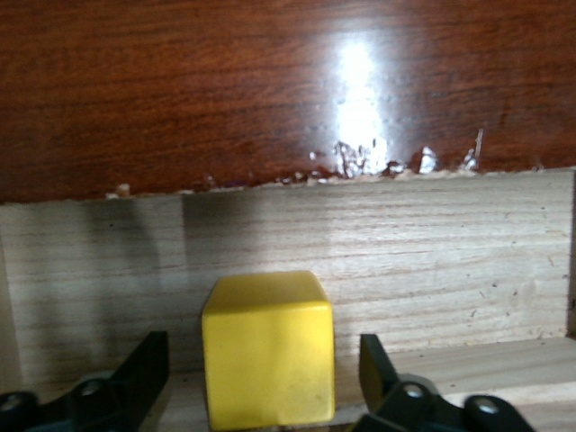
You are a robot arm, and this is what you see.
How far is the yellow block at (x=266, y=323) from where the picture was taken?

About 12.9 cm.

